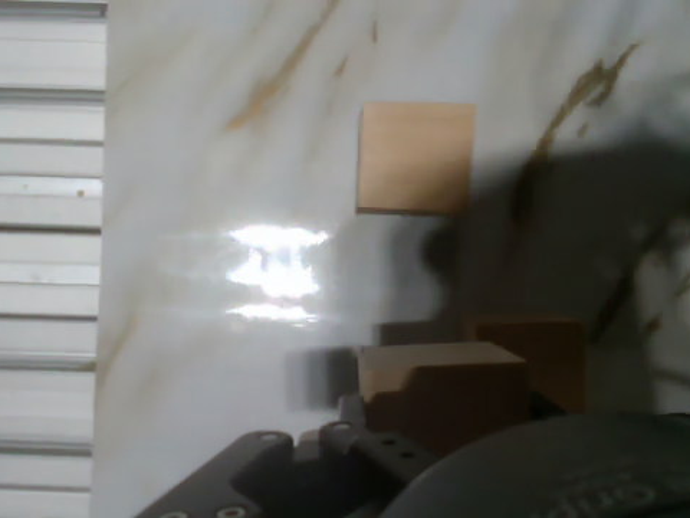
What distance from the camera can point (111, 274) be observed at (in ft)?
1.103

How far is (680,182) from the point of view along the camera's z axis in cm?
34.2

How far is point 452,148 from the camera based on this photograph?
0.291 meters

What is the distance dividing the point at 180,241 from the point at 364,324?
105 mm

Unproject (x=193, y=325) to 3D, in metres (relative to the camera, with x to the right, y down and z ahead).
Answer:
(-0.079, 0.035, 0.337)

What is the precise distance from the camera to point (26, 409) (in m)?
0.336

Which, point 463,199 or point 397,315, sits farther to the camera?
point 397,315

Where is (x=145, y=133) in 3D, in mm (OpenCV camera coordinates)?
(-103, -65, 335)

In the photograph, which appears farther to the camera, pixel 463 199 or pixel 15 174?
pixel 15 174

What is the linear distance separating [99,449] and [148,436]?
26 mm

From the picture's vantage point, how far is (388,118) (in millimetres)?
291

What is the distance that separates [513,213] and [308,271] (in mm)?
111

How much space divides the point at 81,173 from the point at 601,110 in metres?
0.271

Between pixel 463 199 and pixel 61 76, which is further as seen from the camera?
pixel 61 76

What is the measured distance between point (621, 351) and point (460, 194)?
0.130 meters

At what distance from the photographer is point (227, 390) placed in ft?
1.109

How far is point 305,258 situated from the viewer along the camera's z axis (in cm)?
33.8

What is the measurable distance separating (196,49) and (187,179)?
6.7 centimetres

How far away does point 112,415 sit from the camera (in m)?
0.337

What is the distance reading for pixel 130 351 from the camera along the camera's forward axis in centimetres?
33.7

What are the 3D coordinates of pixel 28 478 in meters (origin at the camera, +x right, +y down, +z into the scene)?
(-0.166, 0.115, 0.336)
